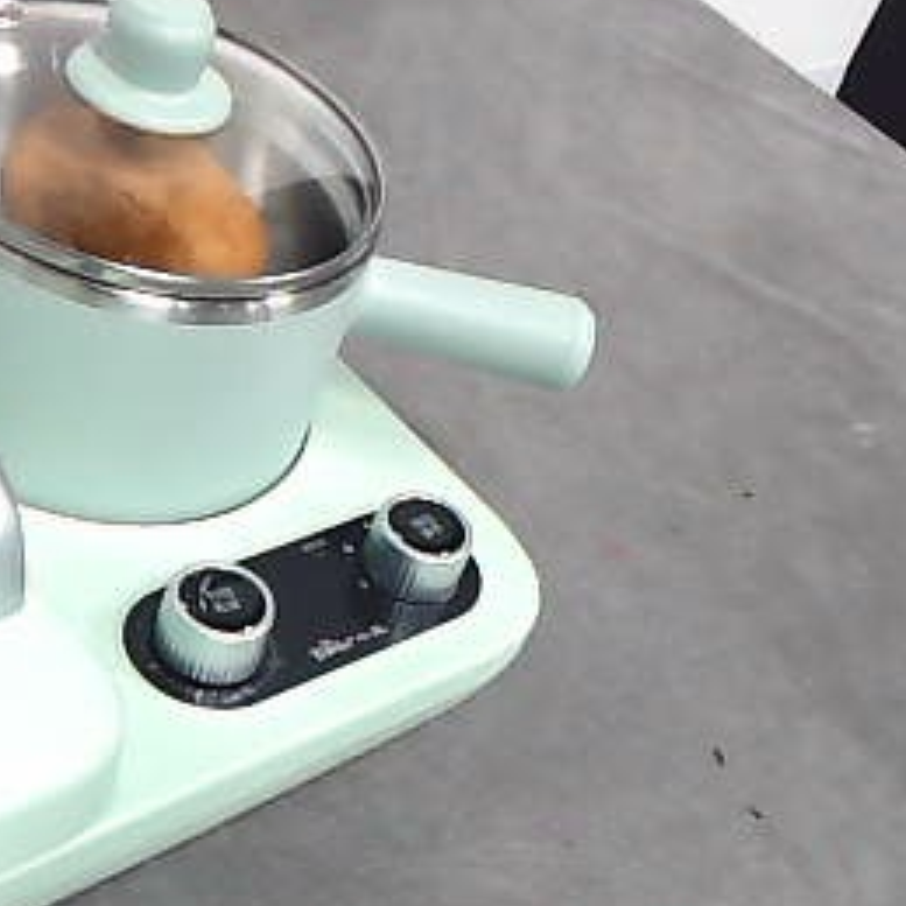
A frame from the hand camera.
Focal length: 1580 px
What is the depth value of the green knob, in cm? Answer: about 45 cm
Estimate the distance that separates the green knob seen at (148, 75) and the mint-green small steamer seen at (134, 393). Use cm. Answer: about 9 cm
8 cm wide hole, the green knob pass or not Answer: yes
